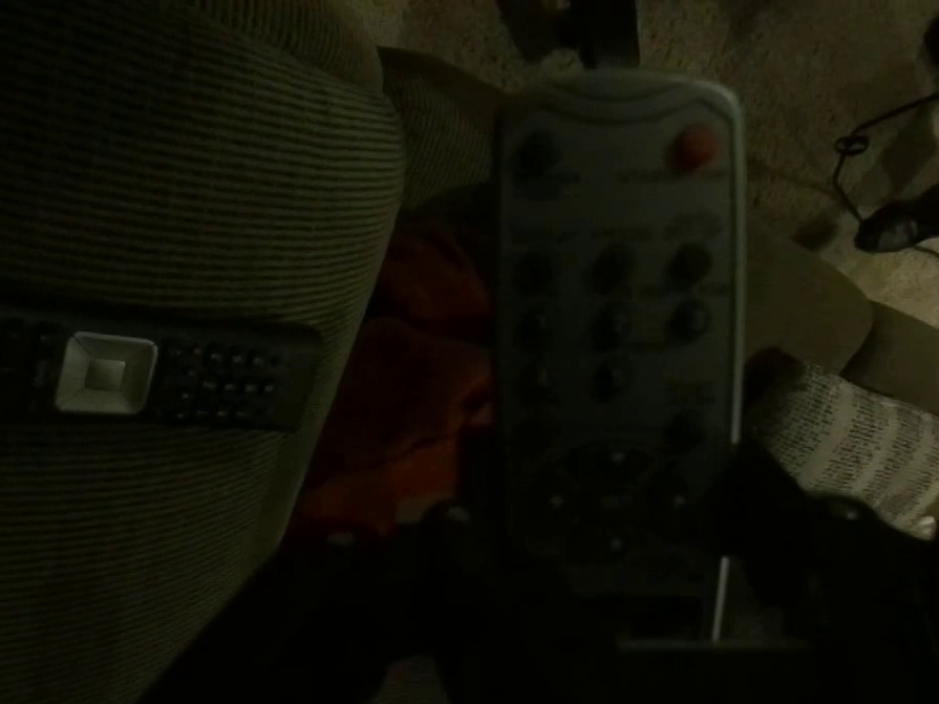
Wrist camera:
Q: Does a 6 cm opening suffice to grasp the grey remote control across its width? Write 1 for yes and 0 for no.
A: 1
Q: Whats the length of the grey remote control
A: 10.0 cm
